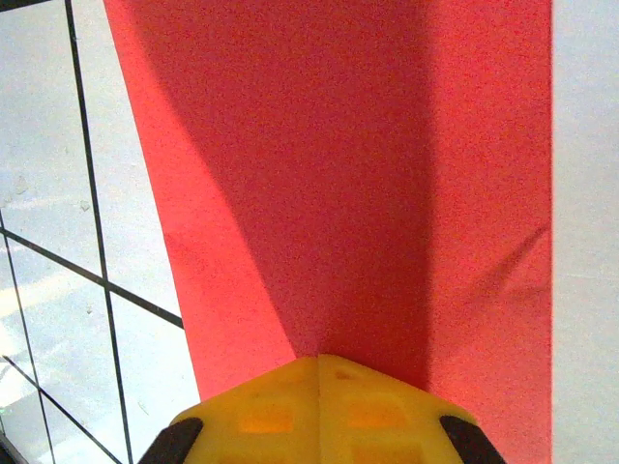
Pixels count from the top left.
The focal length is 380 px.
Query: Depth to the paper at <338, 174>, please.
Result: Approximately 77mm.
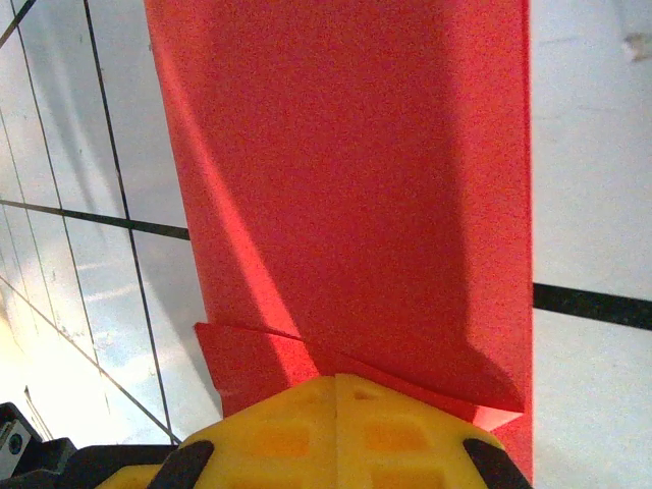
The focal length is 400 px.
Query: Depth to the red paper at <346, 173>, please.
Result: Approximately 77mm.
